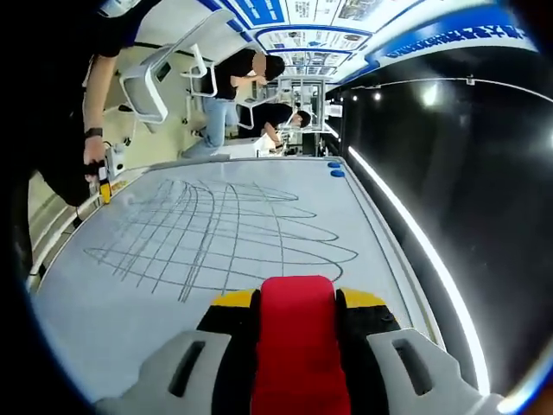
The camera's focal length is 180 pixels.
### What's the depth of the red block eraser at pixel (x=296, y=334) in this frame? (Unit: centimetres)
about 9 centimetres

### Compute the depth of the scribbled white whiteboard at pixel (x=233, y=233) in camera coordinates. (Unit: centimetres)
about 19 centimetres

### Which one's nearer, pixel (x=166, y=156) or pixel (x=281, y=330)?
pixel (x=281, y=330)

